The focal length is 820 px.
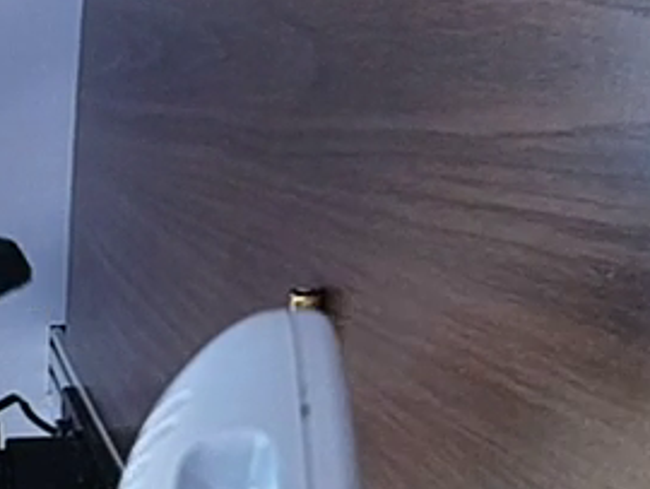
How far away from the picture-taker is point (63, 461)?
56.3 cm

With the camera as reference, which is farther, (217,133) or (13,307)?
(13,307)

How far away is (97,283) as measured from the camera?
585mm

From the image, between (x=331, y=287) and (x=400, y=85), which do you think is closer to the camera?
(x=400, y=85)

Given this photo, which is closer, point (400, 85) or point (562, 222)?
point (562, 222)

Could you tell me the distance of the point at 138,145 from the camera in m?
0.483

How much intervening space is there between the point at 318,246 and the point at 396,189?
0.167ft

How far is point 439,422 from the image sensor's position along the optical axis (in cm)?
21.8

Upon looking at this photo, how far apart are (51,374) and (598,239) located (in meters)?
0.682

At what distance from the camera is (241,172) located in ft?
1.110

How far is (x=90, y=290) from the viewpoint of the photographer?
1.991 ft

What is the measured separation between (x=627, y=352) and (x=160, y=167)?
330 mm

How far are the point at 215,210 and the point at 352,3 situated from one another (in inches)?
5.53

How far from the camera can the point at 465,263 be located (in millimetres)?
208

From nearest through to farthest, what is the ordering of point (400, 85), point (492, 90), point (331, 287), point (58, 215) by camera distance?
point (492, 90), point (400, 85), point (331, 287), point (58, 215)

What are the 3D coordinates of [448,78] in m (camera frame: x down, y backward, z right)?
(-0.043, -0.212, 0.033)

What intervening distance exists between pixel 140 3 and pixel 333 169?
27.2 cm

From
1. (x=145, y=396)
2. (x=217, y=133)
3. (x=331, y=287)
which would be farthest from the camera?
(x=145, y=396)

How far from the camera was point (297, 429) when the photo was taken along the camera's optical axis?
0.061m

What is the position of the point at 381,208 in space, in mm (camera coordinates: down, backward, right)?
(-11, -244, 17)

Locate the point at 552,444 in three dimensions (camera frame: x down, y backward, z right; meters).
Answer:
(0.045, -0.179, 0.053)

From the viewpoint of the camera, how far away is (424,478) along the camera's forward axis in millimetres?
223

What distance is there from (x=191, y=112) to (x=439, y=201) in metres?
0.211
